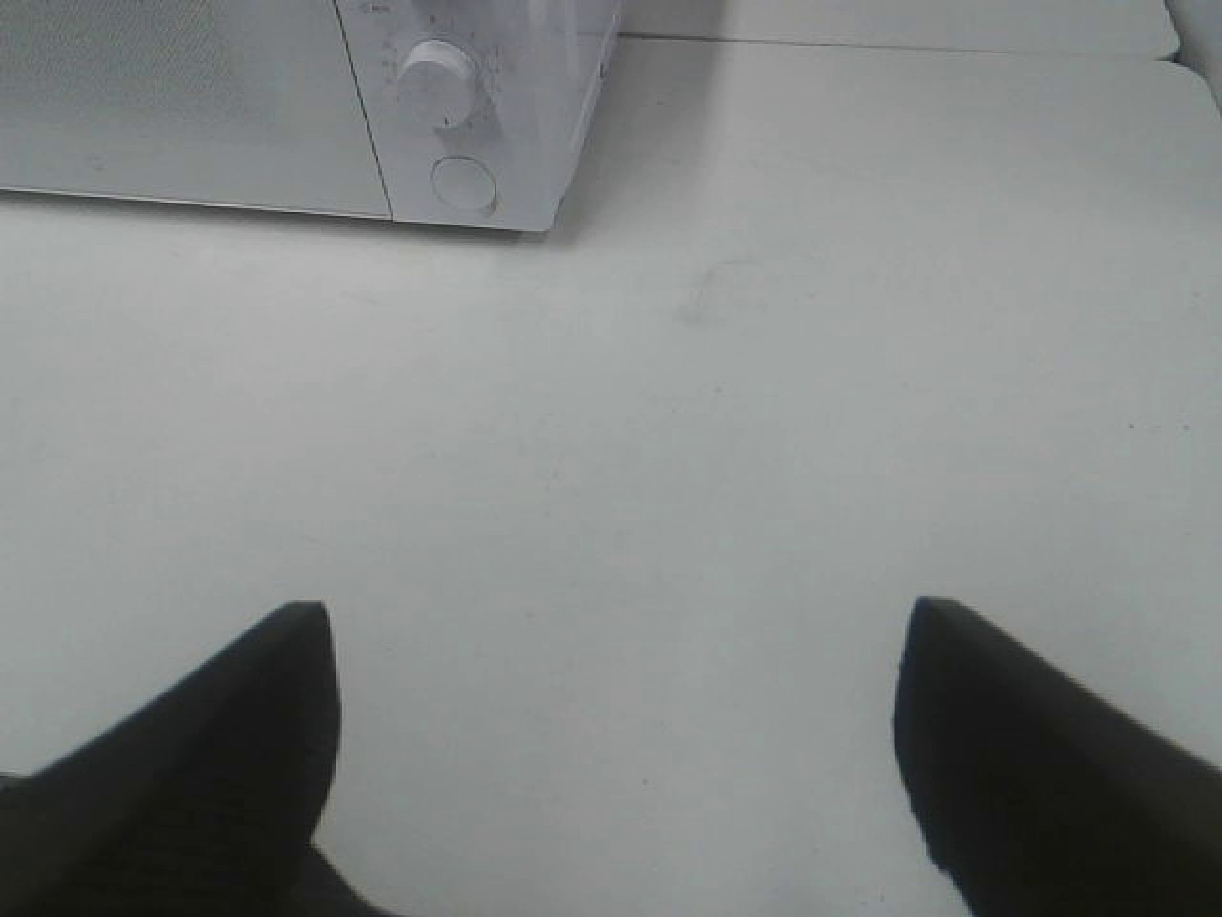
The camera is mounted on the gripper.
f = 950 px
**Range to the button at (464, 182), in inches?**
20.1

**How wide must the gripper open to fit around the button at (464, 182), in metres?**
0.036

